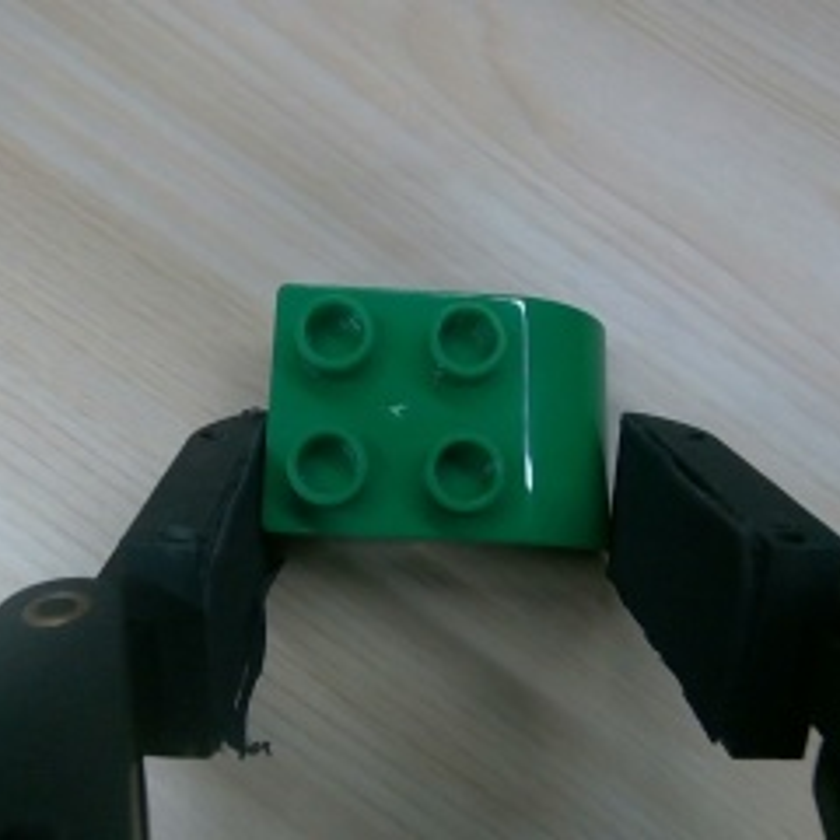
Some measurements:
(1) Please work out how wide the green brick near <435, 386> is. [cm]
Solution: 2.7 cm.
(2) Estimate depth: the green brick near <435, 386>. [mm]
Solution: 86 mm.
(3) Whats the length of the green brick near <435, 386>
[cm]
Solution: 3.9 cm.
